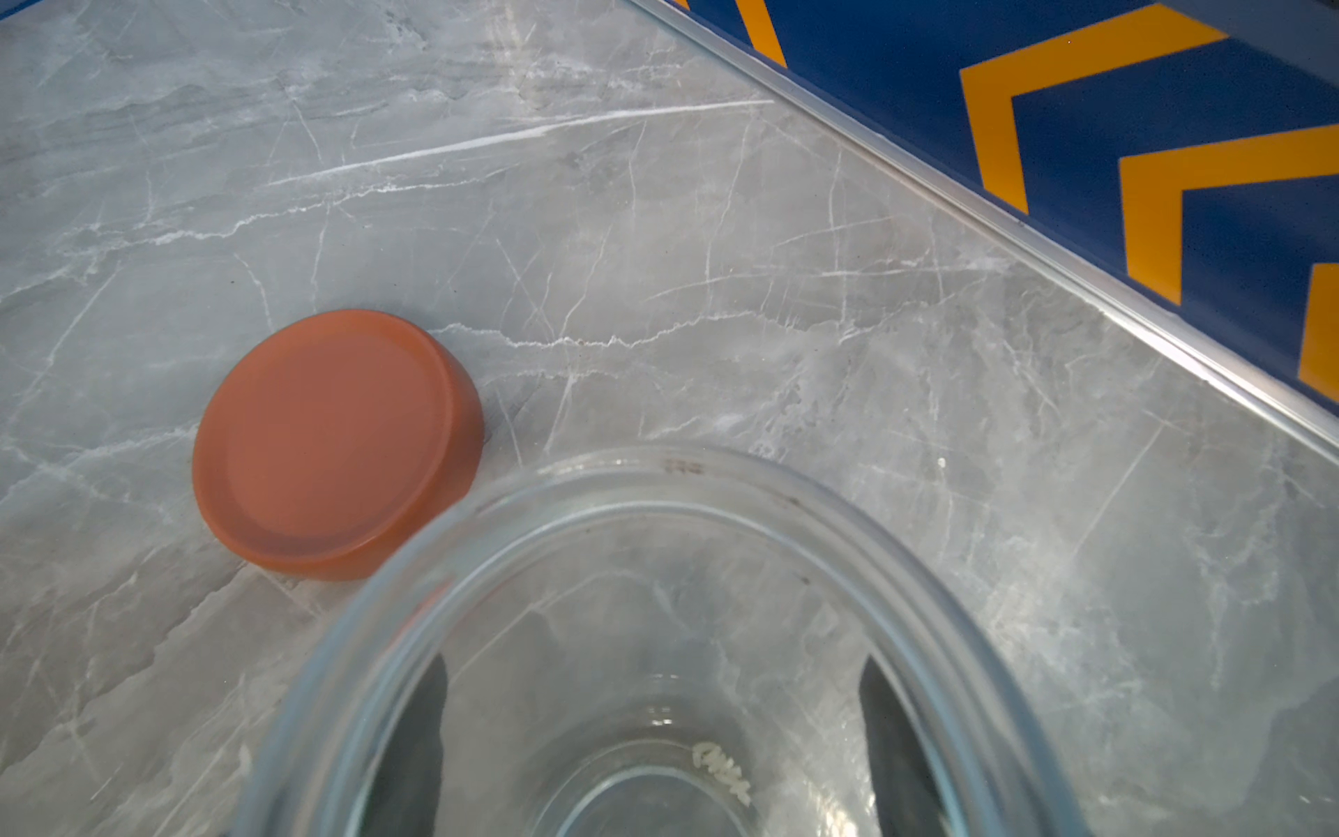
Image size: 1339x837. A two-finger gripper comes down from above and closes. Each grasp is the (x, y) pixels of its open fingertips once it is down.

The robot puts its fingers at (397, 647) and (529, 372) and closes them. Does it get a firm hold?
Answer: No

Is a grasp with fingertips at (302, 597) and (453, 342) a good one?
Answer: Yes

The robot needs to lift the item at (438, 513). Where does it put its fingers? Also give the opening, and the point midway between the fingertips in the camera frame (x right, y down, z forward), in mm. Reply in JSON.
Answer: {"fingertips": [[272, 581], [441, 337]], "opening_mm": 90, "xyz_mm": [-100, 13, 161]}

